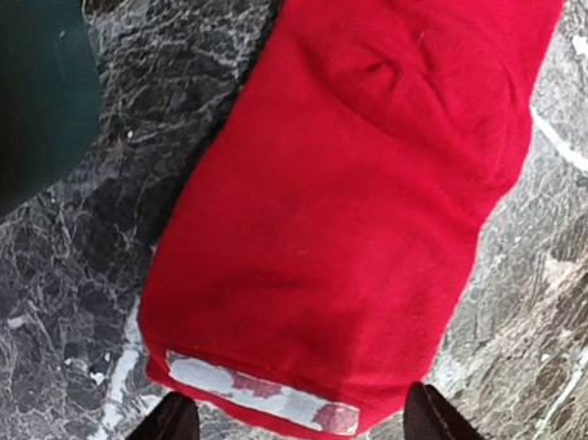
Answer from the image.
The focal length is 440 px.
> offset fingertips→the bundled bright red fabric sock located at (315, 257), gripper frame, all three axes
right 0.004 meters, up 0.018 meters and forward 0.034 meters
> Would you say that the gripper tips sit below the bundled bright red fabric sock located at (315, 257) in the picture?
yes
